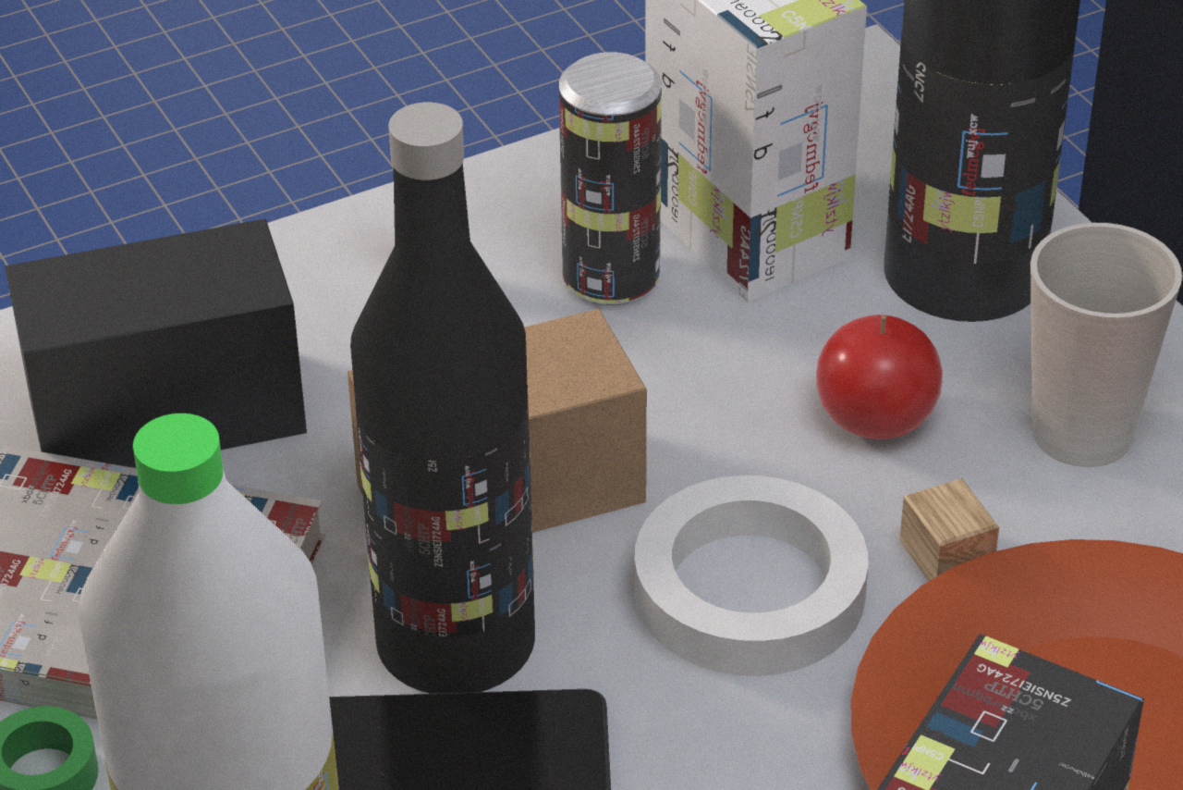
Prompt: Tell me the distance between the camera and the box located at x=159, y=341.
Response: 139 cm.

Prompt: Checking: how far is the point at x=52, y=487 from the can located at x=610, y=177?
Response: 33 cm.

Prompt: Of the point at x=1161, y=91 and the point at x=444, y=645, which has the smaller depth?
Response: The point at x=444, y=645.

